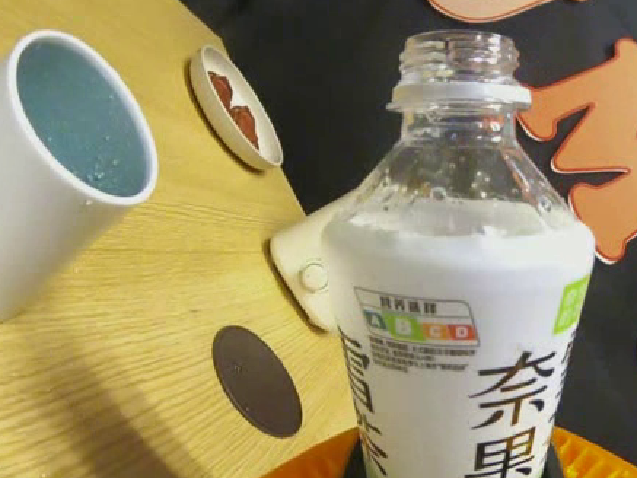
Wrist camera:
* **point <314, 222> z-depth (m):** 0.50
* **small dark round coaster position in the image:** <257, 381>
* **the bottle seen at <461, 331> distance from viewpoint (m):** 0.08
